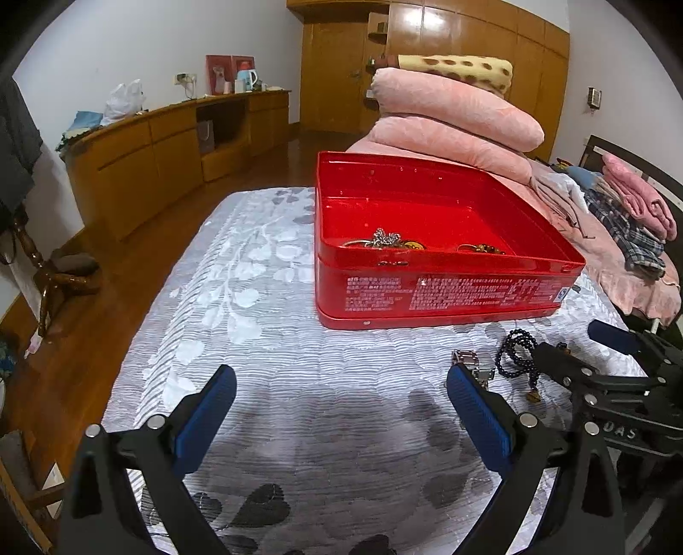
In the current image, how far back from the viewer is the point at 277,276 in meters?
0.22

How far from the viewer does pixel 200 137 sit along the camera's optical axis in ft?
4.45

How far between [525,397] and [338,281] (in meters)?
0.16

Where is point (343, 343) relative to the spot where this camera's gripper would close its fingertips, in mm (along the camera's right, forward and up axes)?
(2, 47, -1)

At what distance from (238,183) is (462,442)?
6.112 ft

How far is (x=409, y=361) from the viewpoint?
0.17 metres

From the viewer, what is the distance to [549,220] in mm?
618

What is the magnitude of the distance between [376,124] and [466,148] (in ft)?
1.11

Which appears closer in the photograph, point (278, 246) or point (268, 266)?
point (268, 266)

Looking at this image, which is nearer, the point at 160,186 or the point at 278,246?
the point at 278,246

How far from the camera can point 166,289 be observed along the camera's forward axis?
20.0 centimetres

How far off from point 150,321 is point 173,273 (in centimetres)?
6.1

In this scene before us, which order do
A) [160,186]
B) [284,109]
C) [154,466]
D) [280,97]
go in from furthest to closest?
1. [284,109]
2. [280,97]
3. [160,186]
4. [154,466]

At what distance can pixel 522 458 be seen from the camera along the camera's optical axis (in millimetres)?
47

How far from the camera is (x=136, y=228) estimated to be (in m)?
1.11

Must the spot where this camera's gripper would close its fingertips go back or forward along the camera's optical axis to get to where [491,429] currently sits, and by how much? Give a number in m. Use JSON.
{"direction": "back", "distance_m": 0.065}

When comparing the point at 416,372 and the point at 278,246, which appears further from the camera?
the point at 278,246

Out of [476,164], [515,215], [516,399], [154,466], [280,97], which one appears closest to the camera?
[154,466]

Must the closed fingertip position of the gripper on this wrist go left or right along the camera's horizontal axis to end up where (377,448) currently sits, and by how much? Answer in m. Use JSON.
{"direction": "right", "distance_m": 0.020}

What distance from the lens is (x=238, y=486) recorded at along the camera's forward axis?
0.10m

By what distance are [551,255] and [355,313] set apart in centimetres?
23.0

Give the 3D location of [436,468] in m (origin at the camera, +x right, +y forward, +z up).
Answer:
(0.053, 0.115, -0.099)

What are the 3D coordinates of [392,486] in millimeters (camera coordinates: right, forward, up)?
(26, 109, -103)

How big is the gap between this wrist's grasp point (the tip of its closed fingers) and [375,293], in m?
0.05

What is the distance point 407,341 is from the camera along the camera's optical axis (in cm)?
18.1

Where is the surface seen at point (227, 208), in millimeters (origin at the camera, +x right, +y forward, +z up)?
(-153, 316, 111)

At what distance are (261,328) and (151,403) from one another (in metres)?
0.10
